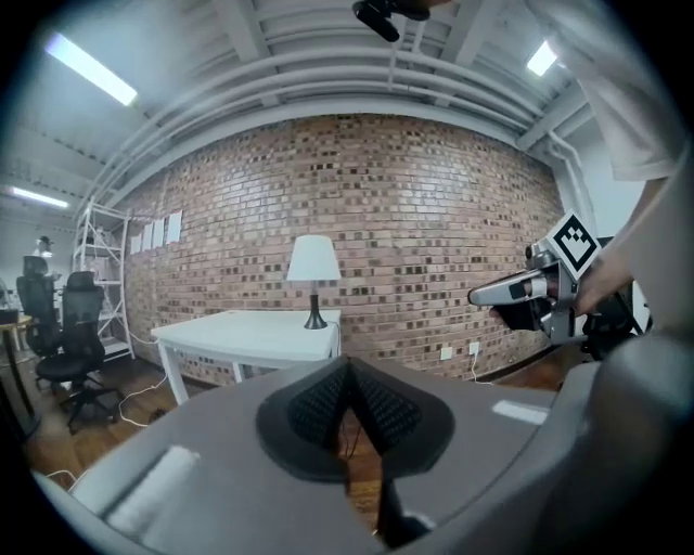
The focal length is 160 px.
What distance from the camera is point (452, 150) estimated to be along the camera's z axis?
3.426 feet

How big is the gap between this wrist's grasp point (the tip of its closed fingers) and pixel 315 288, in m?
0.564

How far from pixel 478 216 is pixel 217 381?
8.237 ft

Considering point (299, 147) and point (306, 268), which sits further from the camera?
point (299, 147)

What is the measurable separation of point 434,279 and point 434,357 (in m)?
0.554

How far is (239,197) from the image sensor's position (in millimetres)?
1047

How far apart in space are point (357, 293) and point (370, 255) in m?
0.255

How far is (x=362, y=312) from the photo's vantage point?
1.019 m

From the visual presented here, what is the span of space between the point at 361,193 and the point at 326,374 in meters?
1.145

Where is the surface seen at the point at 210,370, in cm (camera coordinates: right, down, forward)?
(-113.1, 78.7, 102.4)

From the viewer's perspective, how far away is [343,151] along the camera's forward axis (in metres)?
1.049

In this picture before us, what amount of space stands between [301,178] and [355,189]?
0.391m

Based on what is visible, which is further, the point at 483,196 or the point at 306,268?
the point at 483,196

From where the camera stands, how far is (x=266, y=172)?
41.32 inches

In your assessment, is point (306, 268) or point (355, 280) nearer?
point (306, 268)

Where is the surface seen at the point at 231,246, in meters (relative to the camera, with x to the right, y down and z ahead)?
(-0.833, -0.218, 1.040)

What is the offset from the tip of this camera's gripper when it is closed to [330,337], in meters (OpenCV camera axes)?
(-0.061, 0.152, 0.416)

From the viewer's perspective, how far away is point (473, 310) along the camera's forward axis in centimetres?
100.9

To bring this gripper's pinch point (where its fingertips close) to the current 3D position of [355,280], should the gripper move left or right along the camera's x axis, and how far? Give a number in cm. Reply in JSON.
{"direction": "right", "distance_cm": 4.9}

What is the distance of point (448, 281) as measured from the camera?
1.018m

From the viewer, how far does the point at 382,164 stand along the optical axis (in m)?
1.043

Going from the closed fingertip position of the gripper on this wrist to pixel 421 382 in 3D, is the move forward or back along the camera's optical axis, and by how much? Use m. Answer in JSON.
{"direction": "back", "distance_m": 0.041}

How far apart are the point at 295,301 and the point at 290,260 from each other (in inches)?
10.68

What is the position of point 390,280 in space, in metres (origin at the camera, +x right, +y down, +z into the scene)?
(0.287, 0.024, 1.022)

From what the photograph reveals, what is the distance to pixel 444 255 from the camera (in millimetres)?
1023
